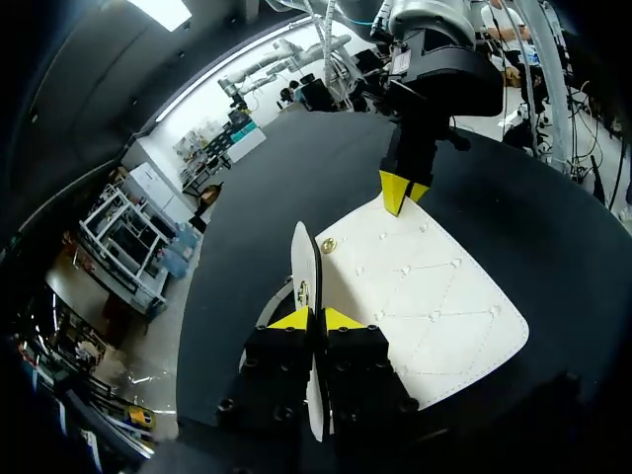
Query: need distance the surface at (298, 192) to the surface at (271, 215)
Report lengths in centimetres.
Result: 8.2 centimetres
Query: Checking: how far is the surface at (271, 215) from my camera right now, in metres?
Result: 0.460 metres
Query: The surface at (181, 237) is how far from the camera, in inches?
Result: 120.6 inches
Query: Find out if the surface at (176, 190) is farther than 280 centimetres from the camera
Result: yes
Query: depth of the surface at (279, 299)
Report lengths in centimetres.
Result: 27.1 centimetres
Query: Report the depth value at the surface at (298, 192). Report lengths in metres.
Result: 0.464 metres
